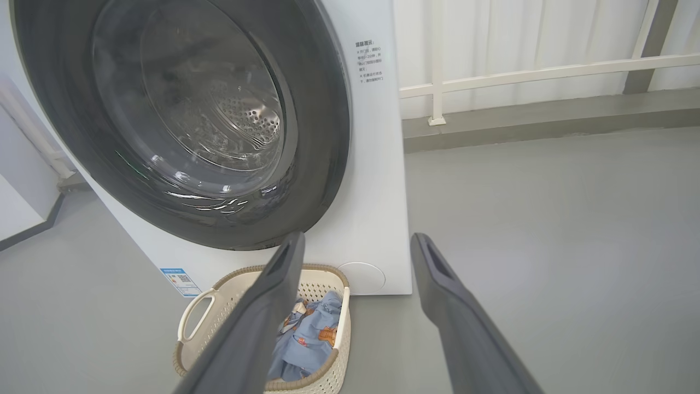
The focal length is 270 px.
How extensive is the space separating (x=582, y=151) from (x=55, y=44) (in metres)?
1.40

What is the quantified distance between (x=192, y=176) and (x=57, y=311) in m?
0.79

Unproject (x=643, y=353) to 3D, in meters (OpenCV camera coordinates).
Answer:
(0.509, 0.232, 0.429)

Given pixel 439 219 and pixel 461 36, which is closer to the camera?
pixel 439 219

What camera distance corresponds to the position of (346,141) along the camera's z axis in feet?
1.11

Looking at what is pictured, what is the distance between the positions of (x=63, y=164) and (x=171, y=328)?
5.990 feet

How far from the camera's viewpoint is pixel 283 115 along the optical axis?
363mm

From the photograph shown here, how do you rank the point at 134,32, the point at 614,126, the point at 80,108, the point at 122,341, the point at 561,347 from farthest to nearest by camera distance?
the point at 614,126 > the point at 122,341 > the point at 561,347 > the point at 80,108 > the point at 134,32

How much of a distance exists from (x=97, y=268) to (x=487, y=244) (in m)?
1.30

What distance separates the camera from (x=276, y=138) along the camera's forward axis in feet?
1.42

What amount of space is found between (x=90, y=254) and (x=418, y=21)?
1.62m

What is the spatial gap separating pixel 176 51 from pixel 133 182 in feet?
0.79

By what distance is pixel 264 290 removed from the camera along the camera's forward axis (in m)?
0.08

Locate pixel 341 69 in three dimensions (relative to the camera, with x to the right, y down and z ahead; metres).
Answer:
(-0.008, -0.165, 0.294)

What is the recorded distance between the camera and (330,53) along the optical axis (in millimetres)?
284

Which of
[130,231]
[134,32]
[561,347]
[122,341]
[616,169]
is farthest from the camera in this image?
[616,169]

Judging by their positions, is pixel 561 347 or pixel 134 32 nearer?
pixel 134 32

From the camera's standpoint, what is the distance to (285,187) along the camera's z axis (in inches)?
16.57

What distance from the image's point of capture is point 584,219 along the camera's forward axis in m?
0.70

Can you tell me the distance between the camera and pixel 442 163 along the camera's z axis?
1.09 metres

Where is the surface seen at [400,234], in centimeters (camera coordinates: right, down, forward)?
(9.5, 2.8, 48.8)

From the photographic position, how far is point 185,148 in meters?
0.47
